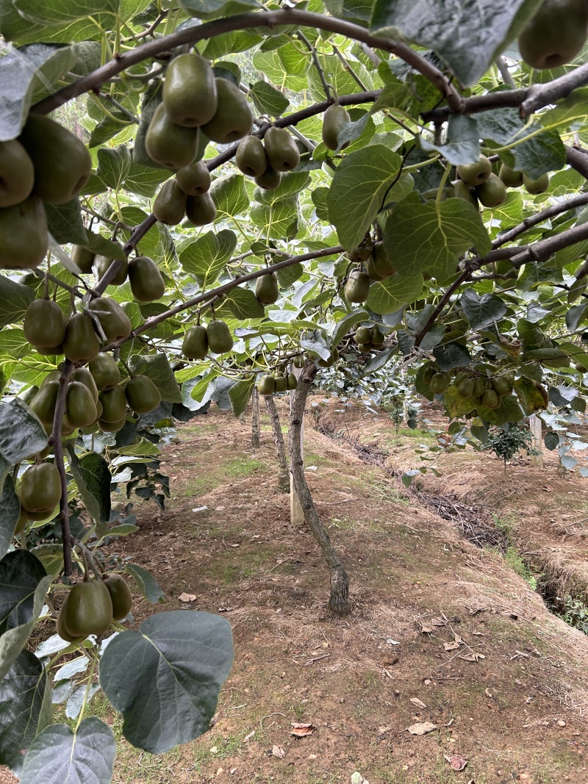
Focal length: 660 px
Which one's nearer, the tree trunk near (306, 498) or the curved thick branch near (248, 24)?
The curved thick branch
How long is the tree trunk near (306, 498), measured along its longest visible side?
1.28 meters
